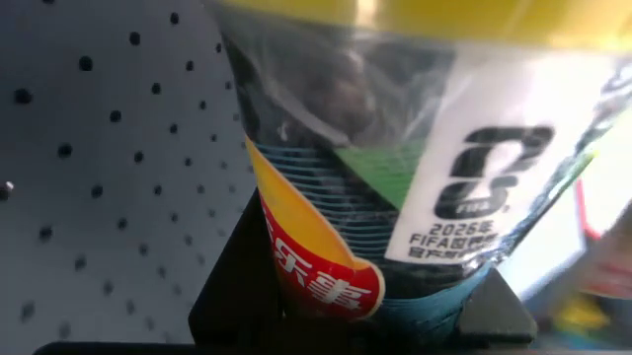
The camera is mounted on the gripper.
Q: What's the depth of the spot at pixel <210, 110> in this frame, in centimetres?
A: 20.2 centimetres.
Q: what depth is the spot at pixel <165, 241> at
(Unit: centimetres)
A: 19.5 centimetres.
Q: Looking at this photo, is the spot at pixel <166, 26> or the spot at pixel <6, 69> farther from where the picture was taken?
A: The spot at pixel <166, 26>.
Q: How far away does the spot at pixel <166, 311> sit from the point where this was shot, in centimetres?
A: 21.1 centimetres.
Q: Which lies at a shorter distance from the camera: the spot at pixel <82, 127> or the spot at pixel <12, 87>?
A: The spot at pixel <12, 87>.
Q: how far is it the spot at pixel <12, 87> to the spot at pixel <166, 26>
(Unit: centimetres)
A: 7.2 centimetres.
